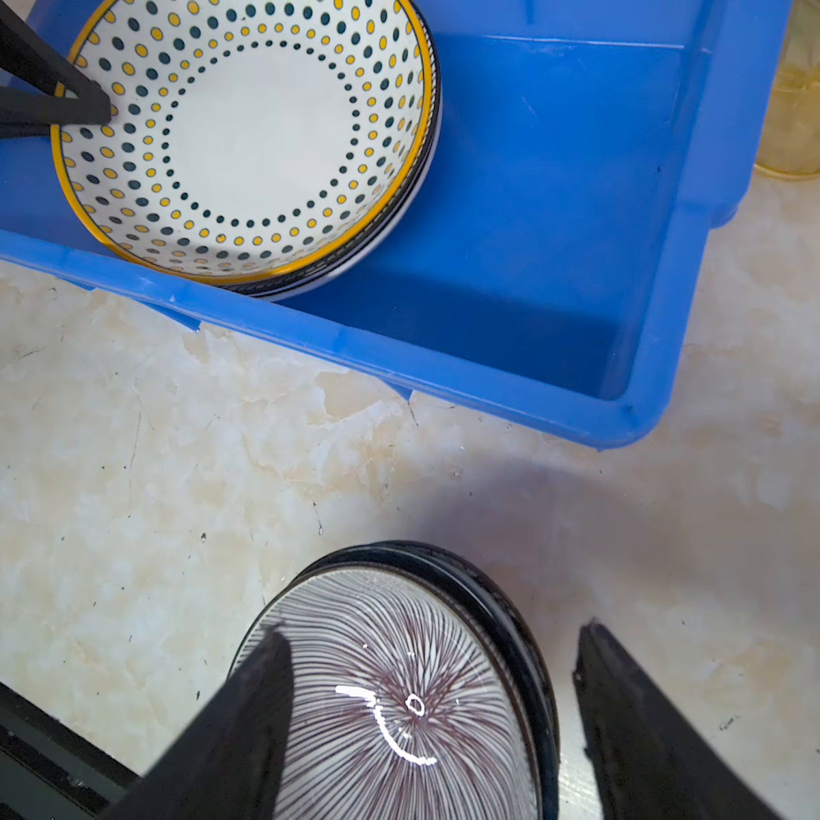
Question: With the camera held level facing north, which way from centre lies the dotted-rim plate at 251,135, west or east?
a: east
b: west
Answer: b: west

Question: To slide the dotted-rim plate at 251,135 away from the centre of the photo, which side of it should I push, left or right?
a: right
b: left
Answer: a: right

